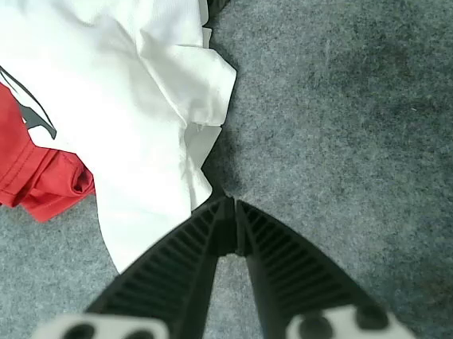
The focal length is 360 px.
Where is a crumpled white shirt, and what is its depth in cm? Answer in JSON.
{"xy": [120, 91], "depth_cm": 21.0}
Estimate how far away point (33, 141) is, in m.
0.261
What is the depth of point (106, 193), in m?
0.247
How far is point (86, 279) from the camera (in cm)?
29.7
